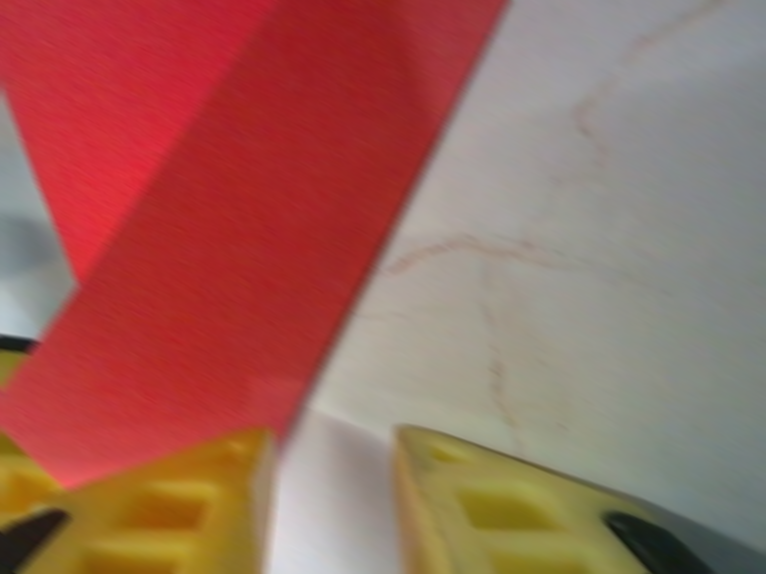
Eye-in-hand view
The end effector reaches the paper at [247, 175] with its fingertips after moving 1.3 cm to the left, 4.8 cm up and 0.6 cm forward.
